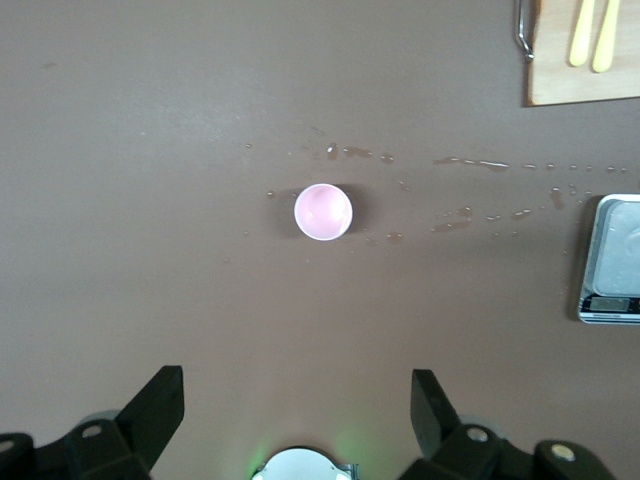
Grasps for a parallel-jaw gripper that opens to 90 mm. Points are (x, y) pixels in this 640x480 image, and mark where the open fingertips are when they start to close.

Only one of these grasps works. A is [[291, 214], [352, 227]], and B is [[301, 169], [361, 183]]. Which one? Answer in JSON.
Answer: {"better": "A", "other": "misses"}

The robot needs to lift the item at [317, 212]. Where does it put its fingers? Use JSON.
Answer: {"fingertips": [[295, 198], [354, 216]]}

